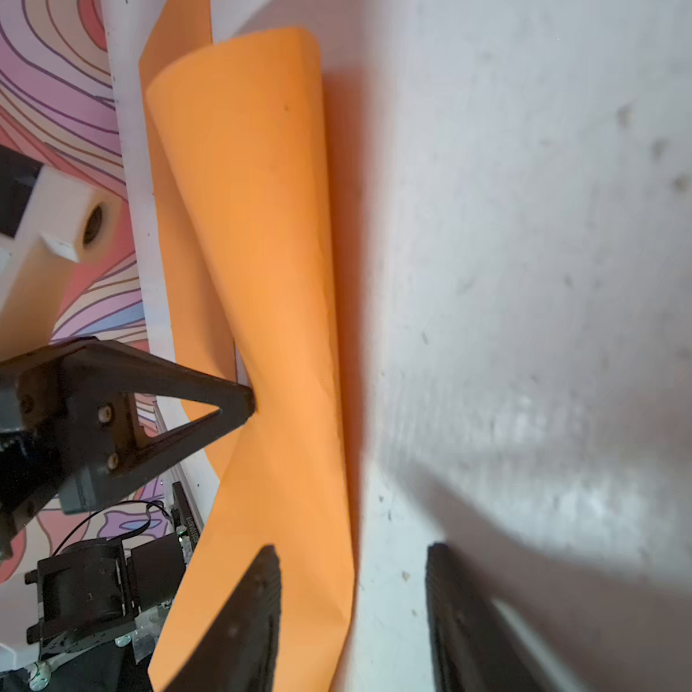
(1) How far away from the viewer does the orange sheet at [234, 104] sit, in centimeters?
Solution: 9.2 centimeters
(2) Is the orange sheet at [234, 104] left or right of the gripper, and by how much, in centimeters?
Solution: 3.1 centimeters left
(3) On the wrist camera, does the arm need to shift up or down to be pointed dead at the orange sheet at [234, 104]?
Solution: up
